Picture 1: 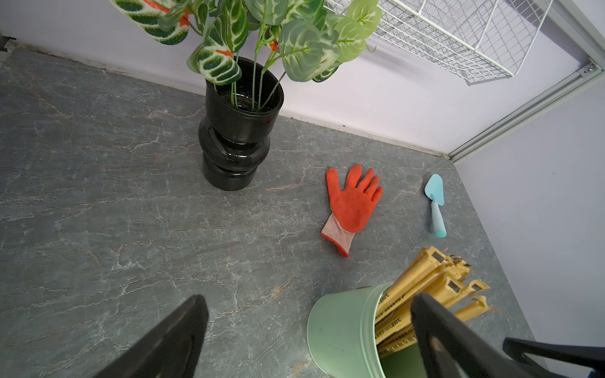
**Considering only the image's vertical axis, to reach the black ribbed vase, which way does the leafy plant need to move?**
Down.

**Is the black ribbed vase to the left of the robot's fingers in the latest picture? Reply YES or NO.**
YES.

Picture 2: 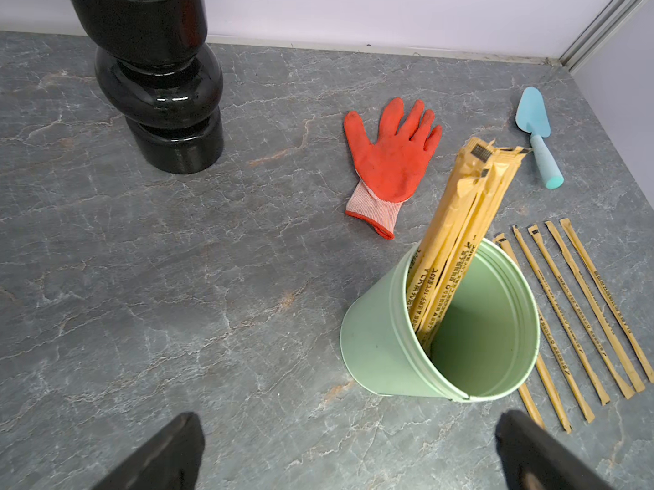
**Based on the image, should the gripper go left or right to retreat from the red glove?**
Left.

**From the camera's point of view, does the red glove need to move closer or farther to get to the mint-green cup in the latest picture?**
Closer.

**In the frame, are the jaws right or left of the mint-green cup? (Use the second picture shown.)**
Left.

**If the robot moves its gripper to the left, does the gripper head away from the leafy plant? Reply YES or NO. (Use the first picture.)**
YES.

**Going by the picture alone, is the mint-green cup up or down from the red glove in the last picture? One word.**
Down.

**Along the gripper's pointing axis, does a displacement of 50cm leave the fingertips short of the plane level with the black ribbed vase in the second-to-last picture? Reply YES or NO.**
NO.

